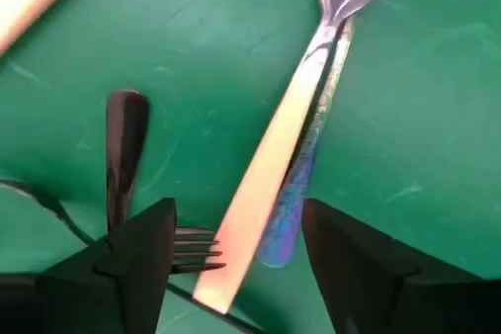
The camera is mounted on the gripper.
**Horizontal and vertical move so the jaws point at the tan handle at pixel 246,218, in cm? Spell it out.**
Right: one centimetre and down: two centimetres.

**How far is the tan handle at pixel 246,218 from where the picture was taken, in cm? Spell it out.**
Fourteen centimetres.

